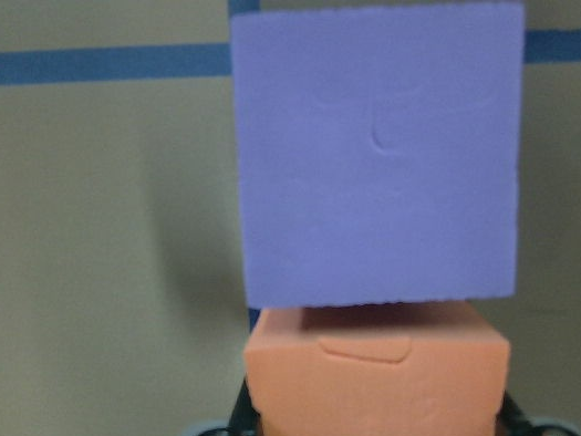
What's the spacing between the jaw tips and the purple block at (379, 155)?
8 centimetres
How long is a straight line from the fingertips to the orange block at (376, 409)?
4 centimetres
